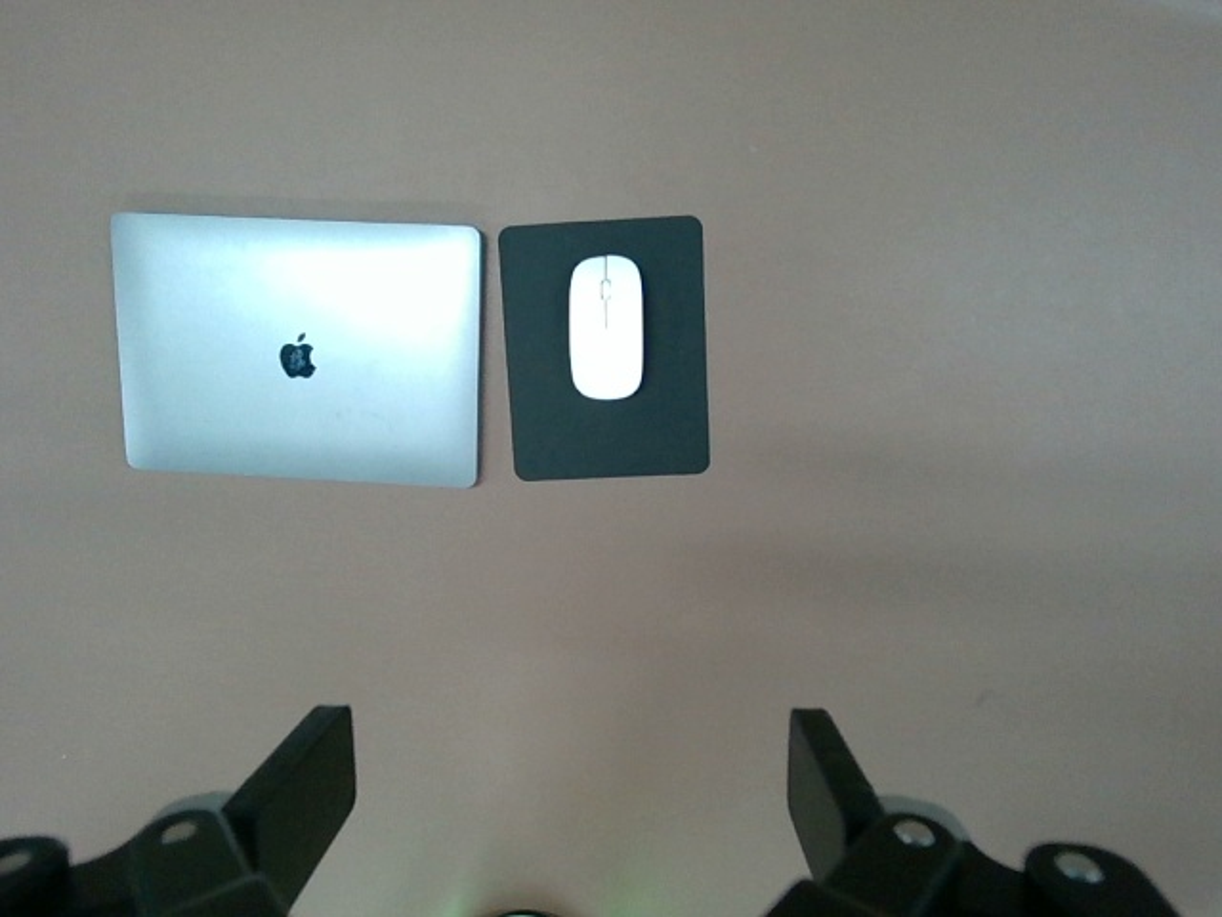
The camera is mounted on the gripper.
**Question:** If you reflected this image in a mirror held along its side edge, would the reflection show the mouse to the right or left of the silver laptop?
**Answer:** Left.

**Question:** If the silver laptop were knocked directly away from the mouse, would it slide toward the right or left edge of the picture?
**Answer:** Left.

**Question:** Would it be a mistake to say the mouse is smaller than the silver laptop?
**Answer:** No.

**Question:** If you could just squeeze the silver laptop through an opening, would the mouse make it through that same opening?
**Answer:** Yes.

